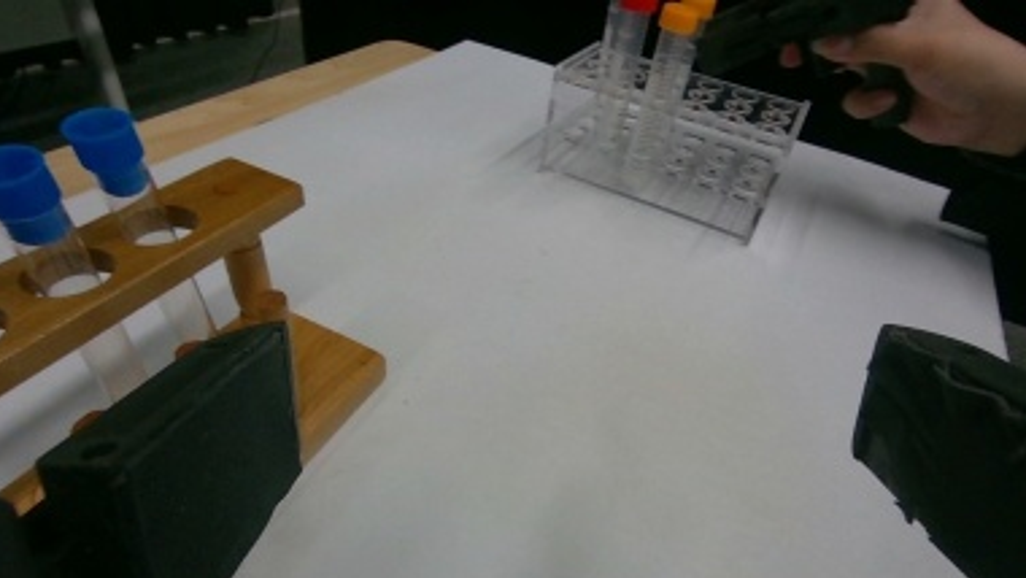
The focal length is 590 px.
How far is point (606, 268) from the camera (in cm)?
34.4
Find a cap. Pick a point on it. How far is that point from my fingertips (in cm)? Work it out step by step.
Where the fingertips would meet: at (571, 364), depth: about 11.4 cm
Cap: at (98, 128), depth: about 15.7 cm
Ahead = object depth - fingertip depth = 15.7 - 11.4 = 4.3 cm
Right of the fingertips: about -12.3 cm
Down from the fingertips: about -6.1 cm
Distance = sqrt(ahead^2 + right^2 + down^2) = sqrt(4.3^2 + (-12.3)^2 + (-6.1)^2) = 14.4 cm
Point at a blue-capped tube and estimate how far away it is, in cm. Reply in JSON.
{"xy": [6, 176], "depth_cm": 13.8}
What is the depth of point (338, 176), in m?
0.384
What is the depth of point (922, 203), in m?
0.462
